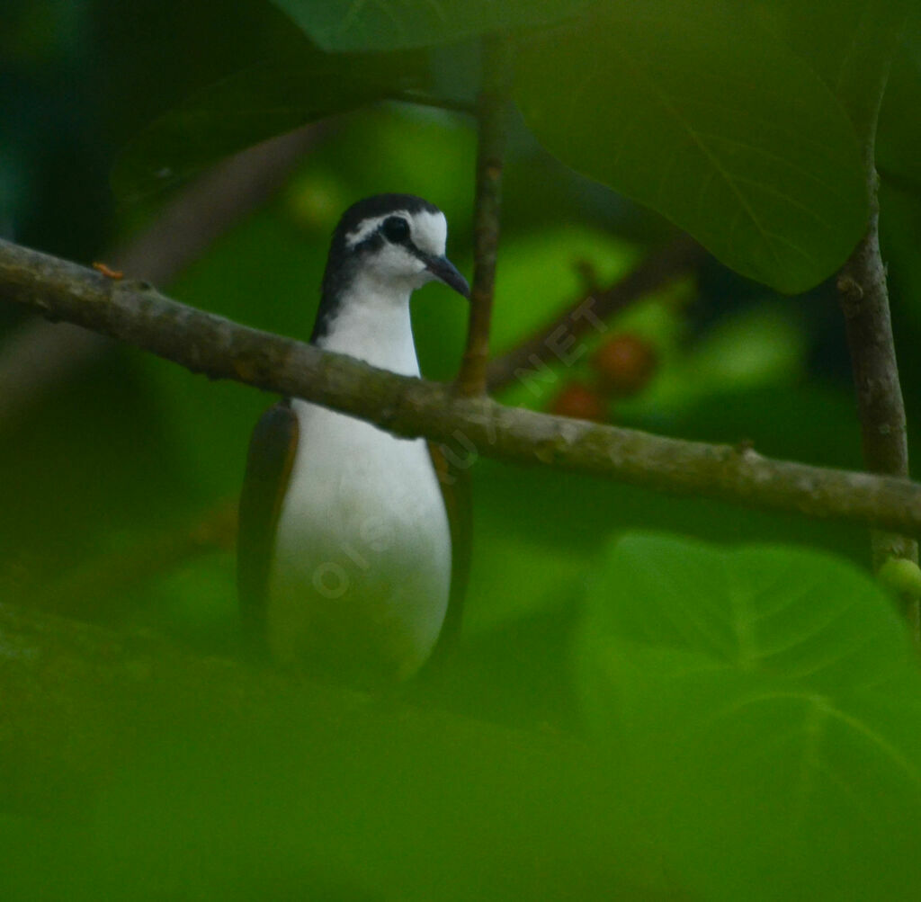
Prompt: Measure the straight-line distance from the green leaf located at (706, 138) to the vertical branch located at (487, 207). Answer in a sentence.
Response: A string stretched from the green leaf located at (706, 138) to the vertical branch located at (487, 207) would measure 3.2 inches.

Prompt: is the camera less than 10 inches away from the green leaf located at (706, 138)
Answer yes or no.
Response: no

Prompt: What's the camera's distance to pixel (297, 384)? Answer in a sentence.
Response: Along the camera's viewing axis, pixel (297, 384) is 26.3 inches out.

